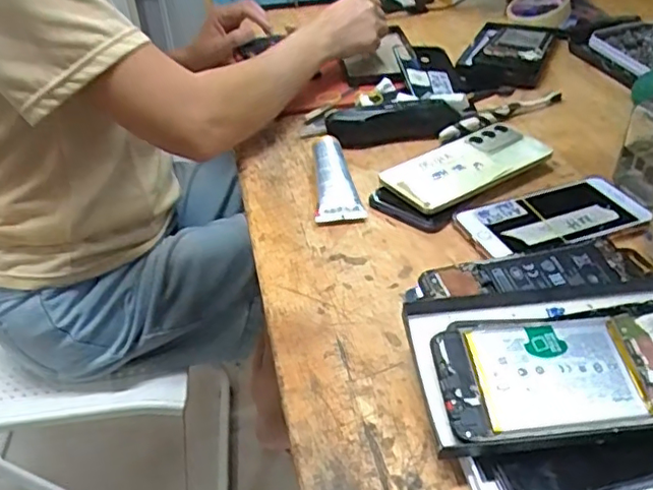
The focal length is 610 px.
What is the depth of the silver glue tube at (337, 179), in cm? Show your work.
Opposite edges: (330, 135), (341, 222)
Actual size parallel to the image plane ≈ 8.5 cm
Size in the image = √((341 − 330)² + (222 − 135)²) = 88 px
Distance from the camera = focal length × actual size ÷ size in the image = 610 × 8.5 ÷ 88 = 58.9 cm
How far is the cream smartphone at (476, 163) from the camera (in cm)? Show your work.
Opposite edges: (399, 197), (537, 139)
Actual size parallel to the image plane ≈ 14.3 cm
Size in the image = √((537 − 399)² + (197 − 139)²) = 150 px
Distance from the camera = focal length × actual size ÷ size in the image = 610 × 14.3 ÷ 150 = 58.2 cm
